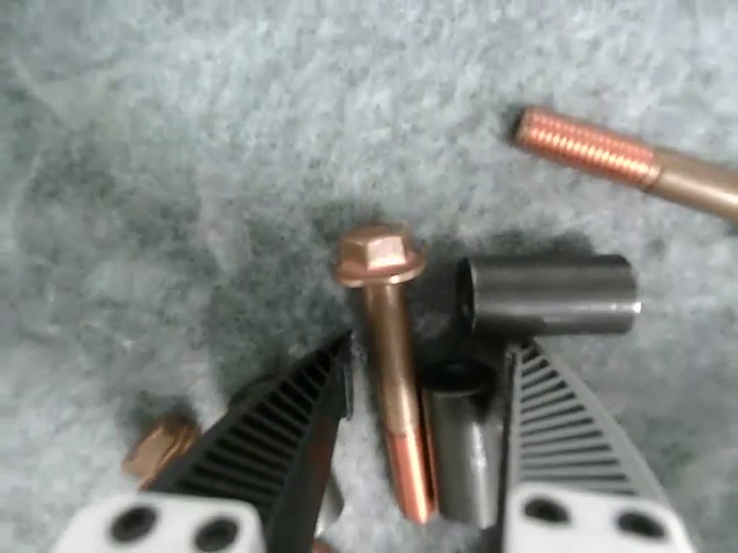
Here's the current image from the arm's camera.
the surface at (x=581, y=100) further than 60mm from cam Yes
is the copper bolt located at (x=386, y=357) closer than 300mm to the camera Yes
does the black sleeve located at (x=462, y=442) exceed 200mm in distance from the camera No
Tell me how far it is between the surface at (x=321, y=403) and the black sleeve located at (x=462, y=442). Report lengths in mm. 33
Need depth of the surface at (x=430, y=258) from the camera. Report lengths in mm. 116
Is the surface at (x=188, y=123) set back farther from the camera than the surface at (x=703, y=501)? No
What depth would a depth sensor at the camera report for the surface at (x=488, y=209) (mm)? 114
